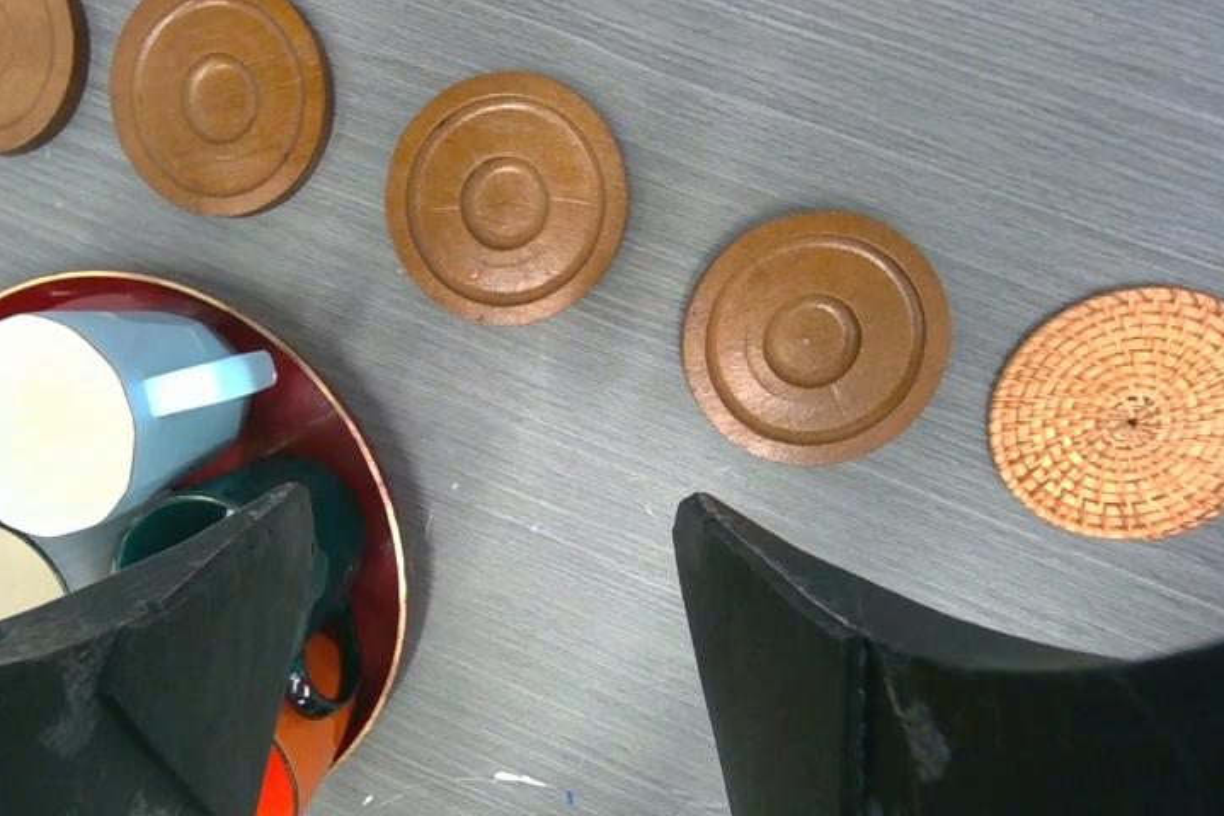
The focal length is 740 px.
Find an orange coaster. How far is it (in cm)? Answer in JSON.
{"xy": [1114, 399], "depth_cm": 30.2}
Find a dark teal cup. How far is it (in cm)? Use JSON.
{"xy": [183, 513], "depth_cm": 31.1}
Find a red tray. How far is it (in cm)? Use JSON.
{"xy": [297, 423], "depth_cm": 36.9}
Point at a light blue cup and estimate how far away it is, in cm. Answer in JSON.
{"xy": [92, 397], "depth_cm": 26.2}
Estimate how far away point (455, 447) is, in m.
0.36
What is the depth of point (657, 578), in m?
0.36
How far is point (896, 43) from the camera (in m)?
0.30
